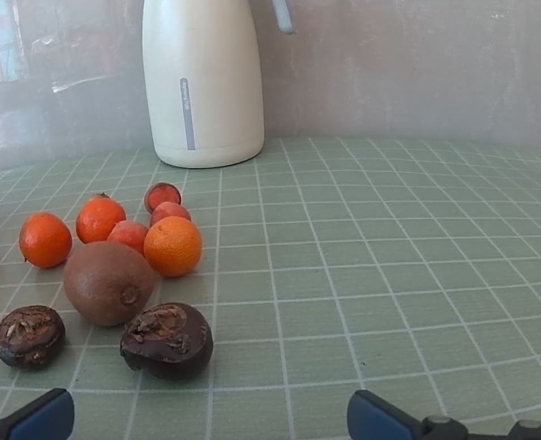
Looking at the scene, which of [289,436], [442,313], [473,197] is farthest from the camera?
[473,197]

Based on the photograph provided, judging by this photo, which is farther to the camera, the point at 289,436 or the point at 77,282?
the point at 77,282

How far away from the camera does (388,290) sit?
0.260m

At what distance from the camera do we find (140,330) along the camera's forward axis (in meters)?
0.187

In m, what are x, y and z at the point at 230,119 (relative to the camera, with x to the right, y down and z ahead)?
(-0.040, -0.108, 0.440)

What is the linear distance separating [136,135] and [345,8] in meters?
0.335

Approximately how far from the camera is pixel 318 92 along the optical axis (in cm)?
55.3

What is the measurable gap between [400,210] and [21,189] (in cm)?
42.0

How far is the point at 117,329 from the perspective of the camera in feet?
0.749

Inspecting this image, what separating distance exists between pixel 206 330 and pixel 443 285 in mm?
162

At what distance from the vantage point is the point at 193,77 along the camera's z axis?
1.350 ft

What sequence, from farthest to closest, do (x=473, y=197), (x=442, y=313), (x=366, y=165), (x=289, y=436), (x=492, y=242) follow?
(x=366, y=165) → (x=473, y=197) → (x=492, y=242) → (x=442, y=313) → (x=289, y=436)

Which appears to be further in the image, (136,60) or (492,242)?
(136,60)

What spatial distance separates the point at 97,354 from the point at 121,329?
23 mm

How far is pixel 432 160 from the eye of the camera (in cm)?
48.2

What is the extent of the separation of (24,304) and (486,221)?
381 millimetres

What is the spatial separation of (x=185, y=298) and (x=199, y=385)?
0.242 ft

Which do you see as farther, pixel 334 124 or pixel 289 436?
pixel 334 124

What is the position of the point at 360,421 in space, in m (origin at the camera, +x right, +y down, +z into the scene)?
(0.028, 0.057, 0.112)

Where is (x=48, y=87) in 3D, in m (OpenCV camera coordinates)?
(-0.303, -0.202, 0.523)

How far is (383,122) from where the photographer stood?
575mm

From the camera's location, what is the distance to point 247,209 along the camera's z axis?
366 millimetres

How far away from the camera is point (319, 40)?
52.3cm
